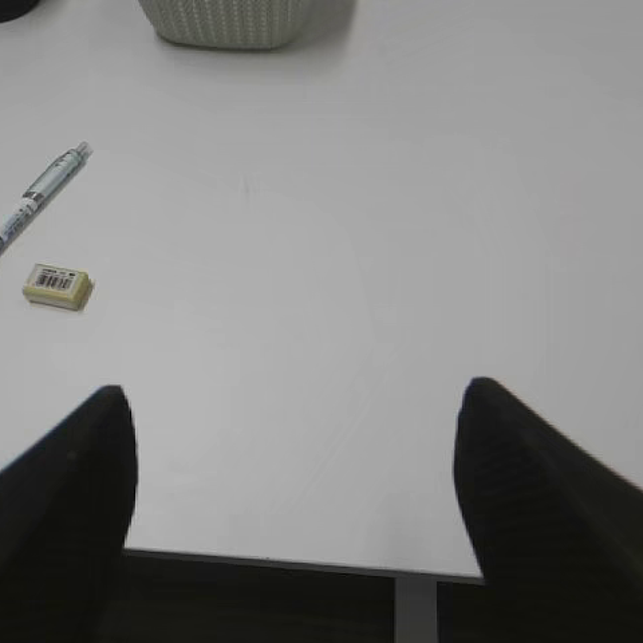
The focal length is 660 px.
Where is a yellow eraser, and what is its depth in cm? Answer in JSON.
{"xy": [54, 287], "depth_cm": 38.5}
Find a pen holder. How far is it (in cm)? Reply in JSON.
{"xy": [200, 23], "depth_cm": 49.4}
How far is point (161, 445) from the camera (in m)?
0.344
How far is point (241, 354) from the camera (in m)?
0.372
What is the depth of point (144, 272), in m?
0.403
